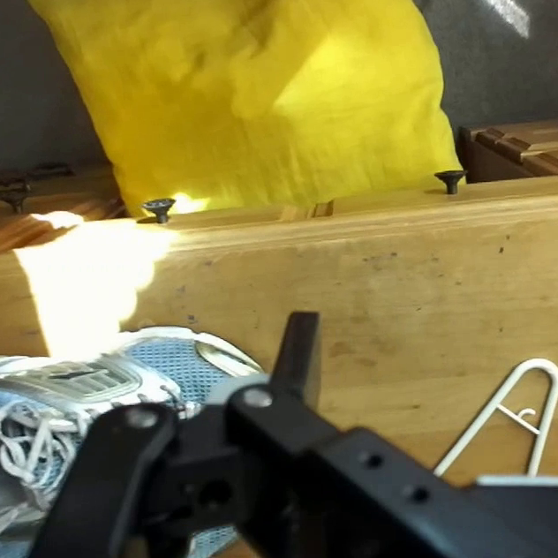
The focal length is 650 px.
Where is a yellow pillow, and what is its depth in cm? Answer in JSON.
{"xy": [258, 79], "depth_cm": 67.4}
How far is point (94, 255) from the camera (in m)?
0.508
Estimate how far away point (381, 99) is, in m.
0.705
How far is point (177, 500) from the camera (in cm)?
11.0
